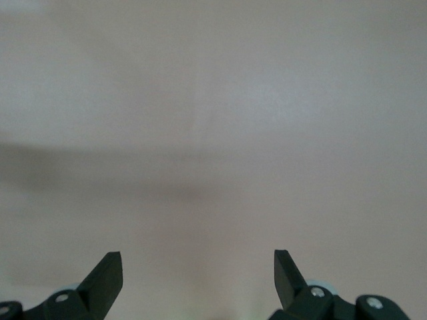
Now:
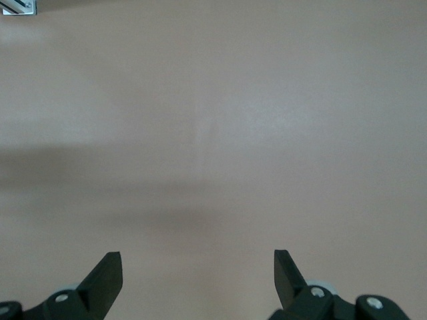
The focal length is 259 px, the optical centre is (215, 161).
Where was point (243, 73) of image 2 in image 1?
[247, 61]
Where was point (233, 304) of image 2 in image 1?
[219, 289]
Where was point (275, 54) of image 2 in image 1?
[283, 44]
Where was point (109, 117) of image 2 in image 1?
[106, 97]
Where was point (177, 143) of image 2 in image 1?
[174, 129]
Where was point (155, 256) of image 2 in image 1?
[147, 238]
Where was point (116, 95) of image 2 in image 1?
[115, 75]
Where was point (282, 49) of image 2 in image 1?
[291, 39]
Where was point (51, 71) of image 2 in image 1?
[48, 44]
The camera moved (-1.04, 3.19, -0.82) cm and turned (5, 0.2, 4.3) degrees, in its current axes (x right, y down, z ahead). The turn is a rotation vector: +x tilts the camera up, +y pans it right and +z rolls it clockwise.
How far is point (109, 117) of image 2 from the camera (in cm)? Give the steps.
Same point in image 1: (106, 97)
Lens distortion: small
Without the rotation = (106, 97) rotated by (-5, -0.2, -4.3) degrees = (103, 129)
Parallax in y = 129 - 117 = 12 px
Pixels from centre = 129 - 161 = -32 px
Depth = (focal length × move down - pixels from centre × move ahead) / parallax = (259 × 3.19 - (-32) × (-0.82)) / 12 = (826.21 - 26.24) / 12 = 799.97 / 12 = 66.7 cm
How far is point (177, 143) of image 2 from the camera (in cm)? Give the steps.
Same point in image 1: (174, 129)
Lens distortion: small
Without the rotation = (174, 129) rotated by (-5, -0.2, -4.3) degrees = (172, 155)
Parallax in y = 155 - 143 = 12 px
Pixels from centre = 155 - 161 = -6 px
Depth = (focal length × move down - pixels from centre × move ahead) / parallax = (259 × 3.19 - (-6) × (-0.82)) / 12 = (826.21 - 4.92) / 12 = 821.29 / 12 = 68.4 cm
